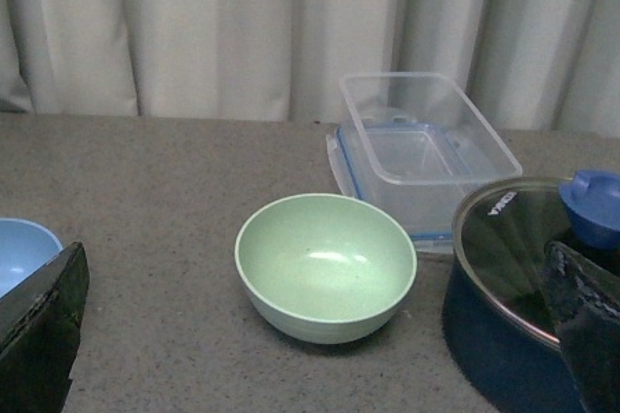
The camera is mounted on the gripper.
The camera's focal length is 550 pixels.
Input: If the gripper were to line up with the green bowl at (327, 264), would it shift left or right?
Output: Right.
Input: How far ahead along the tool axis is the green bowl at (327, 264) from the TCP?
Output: Roughly 276 mm.
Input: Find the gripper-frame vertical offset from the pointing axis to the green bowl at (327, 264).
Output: 265 mm down.
